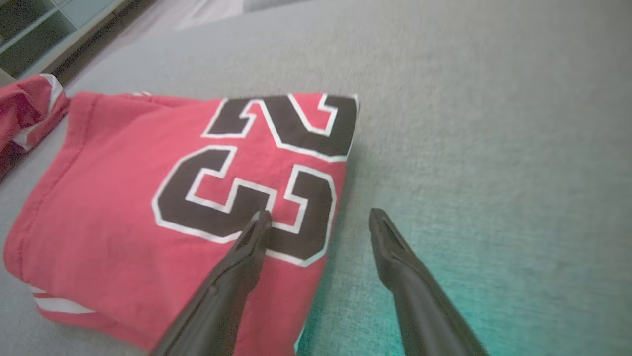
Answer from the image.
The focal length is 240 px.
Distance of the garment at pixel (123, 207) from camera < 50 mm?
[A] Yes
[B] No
B

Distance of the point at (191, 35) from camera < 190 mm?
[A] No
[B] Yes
A

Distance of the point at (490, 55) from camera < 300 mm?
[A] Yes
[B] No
A

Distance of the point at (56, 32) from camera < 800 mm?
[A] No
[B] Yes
A

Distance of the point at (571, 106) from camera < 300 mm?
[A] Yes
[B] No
A

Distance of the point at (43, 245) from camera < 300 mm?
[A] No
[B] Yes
B

